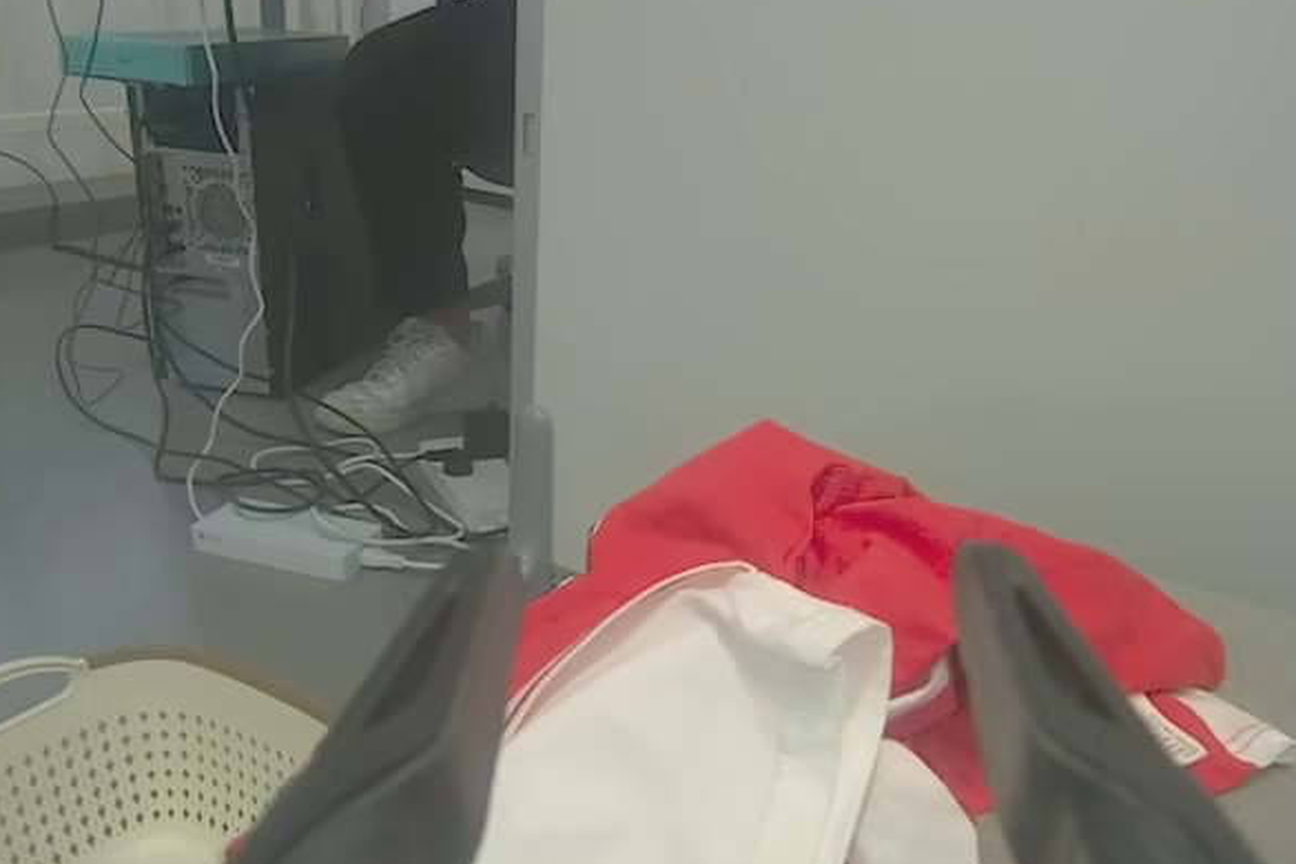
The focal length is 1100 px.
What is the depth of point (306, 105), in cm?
119.2
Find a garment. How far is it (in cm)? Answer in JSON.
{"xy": [433, 69], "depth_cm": 126.6}
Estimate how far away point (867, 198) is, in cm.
79.9
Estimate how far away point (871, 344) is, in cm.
83.3
